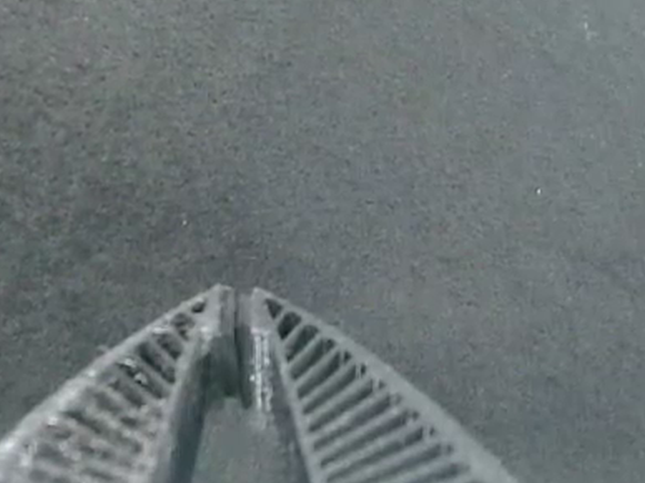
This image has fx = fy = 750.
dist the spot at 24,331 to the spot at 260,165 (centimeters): 7.6
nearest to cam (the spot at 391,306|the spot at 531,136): spot at 391,306
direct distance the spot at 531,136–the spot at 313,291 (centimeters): 9.2
